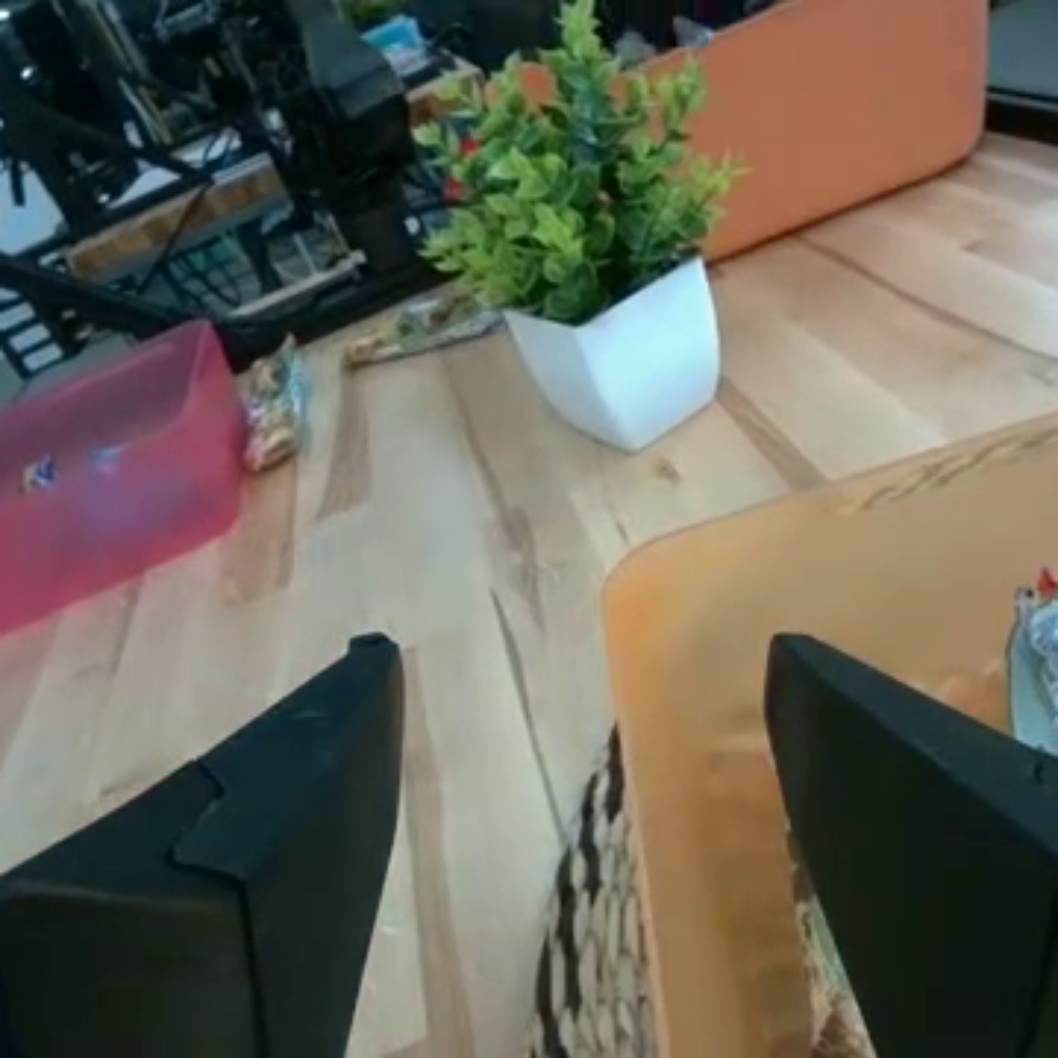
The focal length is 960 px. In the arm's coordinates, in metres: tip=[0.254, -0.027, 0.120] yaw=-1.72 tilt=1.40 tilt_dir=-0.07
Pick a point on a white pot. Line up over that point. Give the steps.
White pot: at (627, 368)
Where the gripper would land: below the image
Gap right in the image ≈ 0.001 m
Gap up in the image ≈ 0.278 m
Image right, in the arm's axes = (cos(yaw), sin(yaw)) = (cos(-1.72), sin(-1.72)) = (-0.149, -0.989)
Image up, in the arm's axes = (-sin(yaw), cos(yaw)) = (0.989, -0.149)
Move = gap right × image right + gap up × image up = 0.001 × (-0.149, -0.989) + 0.278 × (0.989, -0.149) = (0.275, -0.042) m
Target = tip + move = (0.254, -0.027) + (0.275, -0.042) = (0.529, -0.069) m
Length of the move = √(0.275² + (-0.042)²) = 0.278 m
Lined up before the move (within 0.02 m)? 0.278 ≥ 0.02, so no
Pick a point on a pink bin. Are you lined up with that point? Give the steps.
Pink bin: at (72, 489)
Where the gripper would land: below the image
Gap right in the image ≈ -0.275 m
Gap up in the image ≈ 0.326 m
Image right, in the arm's axes = (cos(yaw), sin(yaw)) = (cos(-1.72), sin(-1.72)) = (-0.149, -0.989)
Image up, in the arm's axes = (-sin(yaw), cos(yaw)) = (0.989, -0.149)
Move = gap right × image right + gap up × image up = -0.275 × (-0.149, -0.989) + 0.326 × (0.989, -0.149) = (0.363, 0.223) m
Target = tip + move = (0.254, -0.027) + (0.363, 0.223) = (0.617, 0.196) m
Length of the move = √(0.363² + 0.223²) = 0.426 m
Lined up (within 0.02 m)? 0.426 ≥ 0.02, so no
